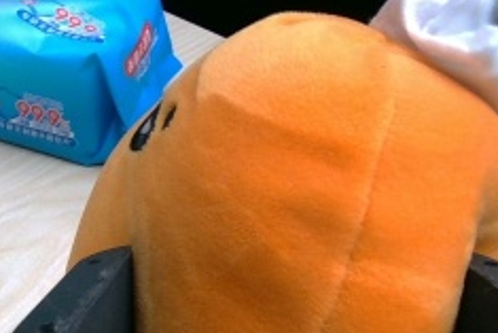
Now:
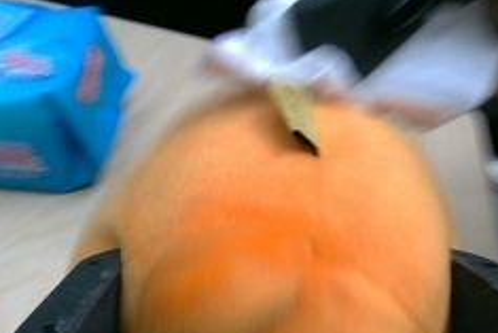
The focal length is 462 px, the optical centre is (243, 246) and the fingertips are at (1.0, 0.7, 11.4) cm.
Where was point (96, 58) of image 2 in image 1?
[149, 36]
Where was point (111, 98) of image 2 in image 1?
[157, 81]
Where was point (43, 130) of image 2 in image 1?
[83, 93]
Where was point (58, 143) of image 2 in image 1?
[95, 110]
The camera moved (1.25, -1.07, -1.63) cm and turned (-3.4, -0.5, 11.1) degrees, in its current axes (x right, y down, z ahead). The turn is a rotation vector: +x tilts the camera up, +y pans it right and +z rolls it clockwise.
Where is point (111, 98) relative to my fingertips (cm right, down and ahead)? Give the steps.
In image 1: (157, 81)
Lens distortion: small
With the camera's turn undone = (157, 81) rotated by (3.4, 0.5, -11.1) degrees = (126, 70)
Parallax in y = 70 − 98 = -28 px
Pixels from centre = 70 − 246 = -176 px
Depth = (focal length × move down − pixels from centre × move ahead) ÷ parallax = (462 × (-1.07) − (-176) × (-1.63)) ÷ (-28) = (-494.34 − 286.88) ÷ (-28) = -781.22 ÷ (-28) = 27.9 cm
Right of the camera = (x − centre x) × depth ÷ focal length = (111 − 243) × 27.9 ÷ 462 = -8.0 cm
Down from the camera = (y − centre y) × depth ÷ focal length = (98 − 246) × 27.9 ÷ 462 = -8.9 cm
Offset = (right, down, depth) − fingertips = (-8.0, -8.9, 27.9) − (1.0, 0.7, 11.4) = (-9.0, -9.6, 16.5) cm
If I closed now, would that point be between the fingertips? no
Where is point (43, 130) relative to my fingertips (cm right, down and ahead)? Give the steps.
In image 1: (83, 93)
Lens distortion: small
With the camera's turn undone = (83, 93) rotated by (3.4, 0.5, -11.1) degrees = (55, 97)
Parallax in y = 97 − 130 = -33 px
Pixels from centre = 97 − 246 = -149 px
Depth = (focal length × move down − pixels from centre × move ahead) ÷ parallax = (462 × (-1.07) − (-149) × (-1.63)) ÷ (-33) = (-494.34 − 242.87) ÷ (-33) = -737.21 ÷ (-33) = 22.3 cm
Right of the camera = (x − centre x) × depth ÷ focal length = (43 − 243) × 22.3 ÷ 462 = -9.7 cm
Down from the camera = (y − centre y) × depth ÷ focal length = (130 − 246) × 22.3 ÷ 462 = -5.6 cm
Offset = (right, down, depth) − fingertips = (-9.7, -5.6, 22.3) − (1.0, 0.7, 11.4) = (-10.7, -6.3, 10.9) cm
If I closed now, would that point be between the fingertips? no
